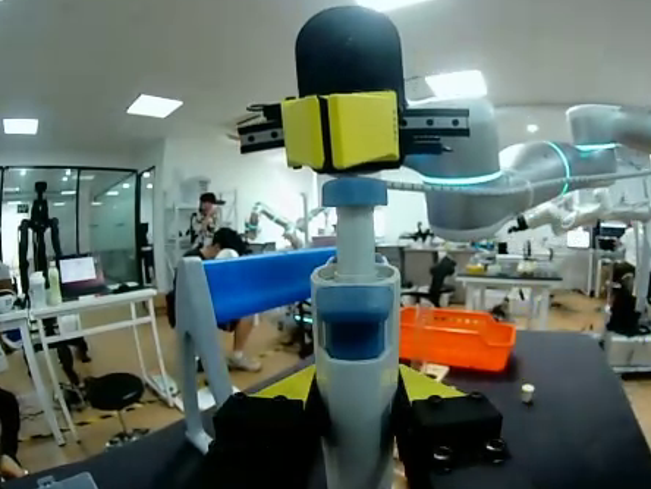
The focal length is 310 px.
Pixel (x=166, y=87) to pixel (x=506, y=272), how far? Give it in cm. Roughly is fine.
360
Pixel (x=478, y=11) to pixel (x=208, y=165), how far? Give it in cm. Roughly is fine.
454
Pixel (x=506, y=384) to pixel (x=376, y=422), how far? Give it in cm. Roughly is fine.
55
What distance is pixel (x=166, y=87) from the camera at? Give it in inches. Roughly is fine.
108
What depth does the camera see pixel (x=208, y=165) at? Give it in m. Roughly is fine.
4.92
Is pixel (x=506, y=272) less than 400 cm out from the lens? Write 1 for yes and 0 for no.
1
